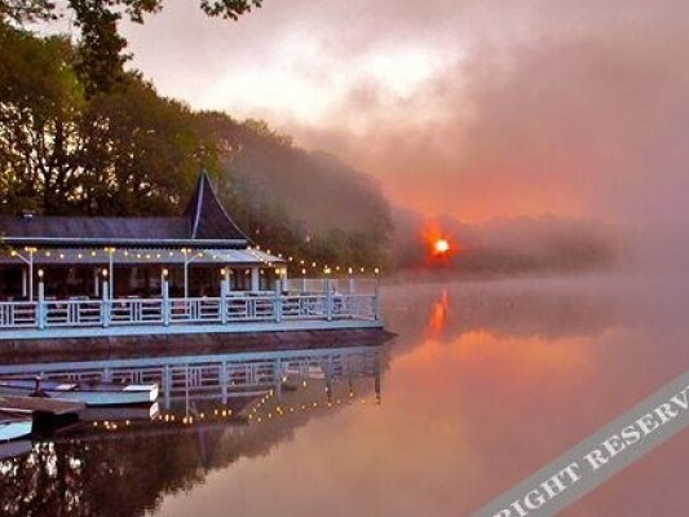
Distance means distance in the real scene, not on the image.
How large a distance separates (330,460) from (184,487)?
107 inches

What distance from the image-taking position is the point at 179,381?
24039 millimetres

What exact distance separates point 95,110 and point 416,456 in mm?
34829

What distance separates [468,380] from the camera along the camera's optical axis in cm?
2607

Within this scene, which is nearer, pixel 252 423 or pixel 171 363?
pixel 252 423

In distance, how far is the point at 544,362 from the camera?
30.2 m

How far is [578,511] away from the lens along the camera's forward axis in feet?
40.3

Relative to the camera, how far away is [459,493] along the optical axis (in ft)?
44.3

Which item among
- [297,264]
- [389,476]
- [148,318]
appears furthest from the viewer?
[297,264]

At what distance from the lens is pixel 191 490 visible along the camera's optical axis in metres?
13.4

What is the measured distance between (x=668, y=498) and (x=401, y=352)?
19.8 metres

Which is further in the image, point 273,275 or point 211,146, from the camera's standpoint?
point 211,146

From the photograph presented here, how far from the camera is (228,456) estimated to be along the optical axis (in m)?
15.7

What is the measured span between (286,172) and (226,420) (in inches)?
2273

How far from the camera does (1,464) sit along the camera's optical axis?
14512 mm

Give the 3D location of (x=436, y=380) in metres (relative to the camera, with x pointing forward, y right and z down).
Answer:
(25.81, 2.28, 3.03)

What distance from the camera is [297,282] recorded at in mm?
42420

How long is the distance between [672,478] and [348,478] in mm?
4392

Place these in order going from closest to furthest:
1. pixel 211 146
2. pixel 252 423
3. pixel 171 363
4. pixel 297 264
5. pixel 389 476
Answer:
pixel 389 476, pixel 252 423, pixel 171 363, pixel 211 146, pixel 297 264

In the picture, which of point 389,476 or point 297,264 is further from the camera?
point 297,264

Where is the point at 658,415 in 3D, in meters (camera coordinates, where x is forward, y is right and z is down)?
(20.35, 6.13, 3.07)

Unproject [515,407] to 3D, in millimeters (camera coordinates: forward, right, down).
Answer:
(20944, 3434, 3005)

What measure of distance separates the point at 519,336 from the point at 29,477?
1151 inches
